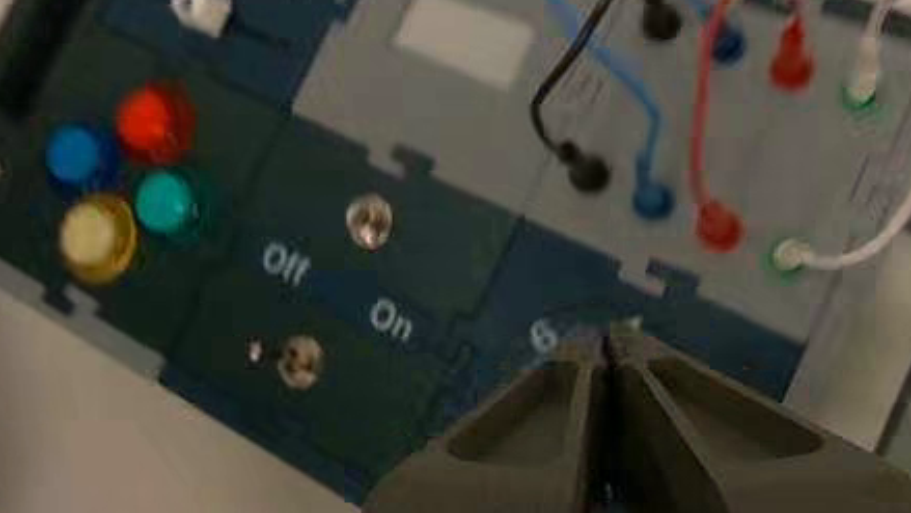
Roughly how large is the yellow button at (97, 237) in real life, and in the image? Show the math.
True size: about 3.2 cm
Opposite edges: (79, 200), (117, 276)
Size in pixels = sqrt((117 - 79)^2 + (276 - 200)^2) = 85 px
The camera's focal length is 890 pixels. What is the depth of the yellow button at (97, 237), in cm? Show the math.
Depth = focal length * true size / size in pixels = 890 * 3.2 / 85 = 33.5 cm
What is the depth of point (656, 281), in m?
0.277
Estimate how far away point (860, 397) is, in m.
0.292
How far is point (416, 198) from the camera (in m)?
0.303
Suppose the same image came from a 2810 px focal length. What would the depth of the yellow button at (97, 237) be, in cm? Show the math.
Depth = focal length * true size / size in pixels = 2810 * 3.2 / 85 = 105.8 cm
